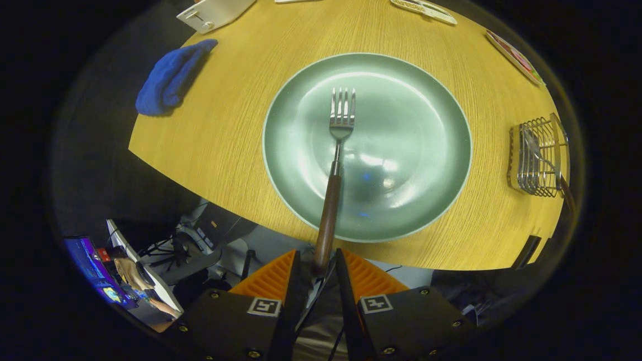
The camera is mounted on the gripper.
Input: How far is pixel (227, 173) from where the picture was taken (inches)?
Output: approx. 8.7 inches
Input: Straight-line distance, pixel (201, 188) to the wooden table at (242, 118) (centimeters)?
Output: approx. 13.4 centimeters
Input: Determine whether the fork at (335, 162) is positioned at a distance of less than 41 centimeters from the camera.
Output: yes
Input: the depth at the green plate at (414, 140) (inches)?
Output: approx. 7.0 inches
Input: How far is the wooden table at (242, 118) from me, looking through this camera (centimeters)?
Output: approx. 21.8 centimeters
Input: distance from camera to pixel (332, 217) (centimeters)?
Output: approx. 15.6 centimeters
